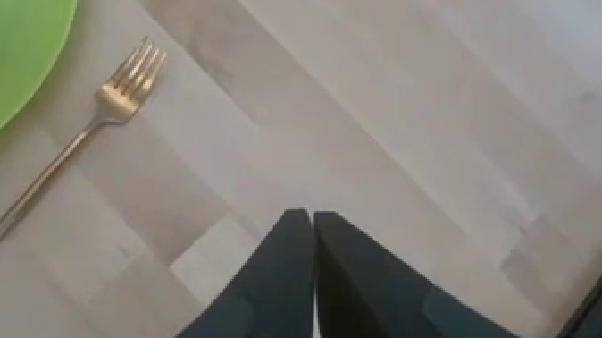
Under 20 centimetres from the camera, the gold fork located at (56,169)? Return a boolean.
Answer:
False
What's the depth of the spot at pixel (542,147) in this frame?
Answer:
Approximately 38.7 centimetres.
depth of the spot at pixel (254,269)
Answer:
Somewhere near 8.0 centimetres.
